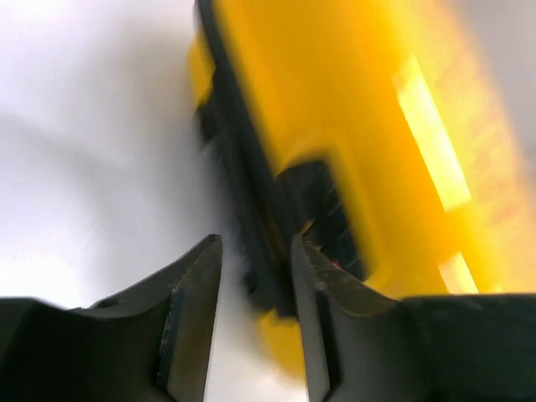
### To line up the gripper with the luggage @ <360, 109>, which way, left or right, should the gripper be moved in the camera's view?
right

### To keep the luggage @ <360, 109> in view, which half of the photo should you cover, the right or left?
left

